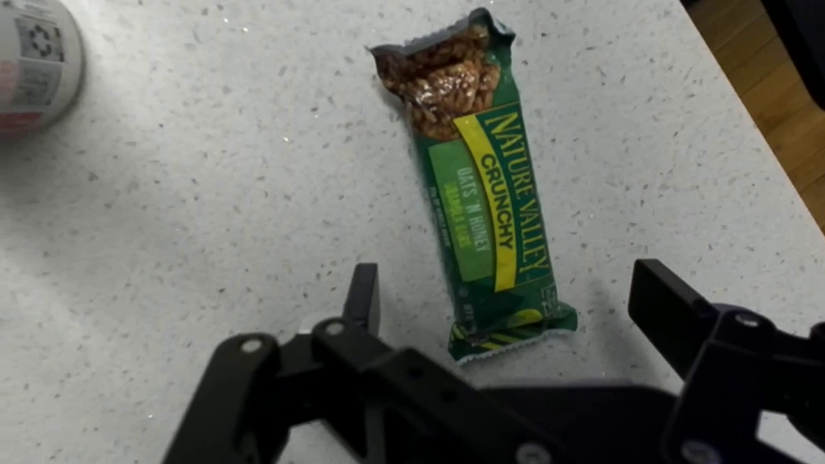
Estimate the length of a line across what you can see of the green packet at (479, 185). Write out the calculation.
True size ≈ 12.7 cm
Endpoints: (439, 31), (521, 344)
Apparent size = √((521 - 439)² + (344 - 31)²) = 324 px
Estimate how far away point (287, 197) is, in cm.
18.9
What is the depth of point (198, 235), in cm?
19.0
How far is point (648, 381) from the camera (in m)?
0.22
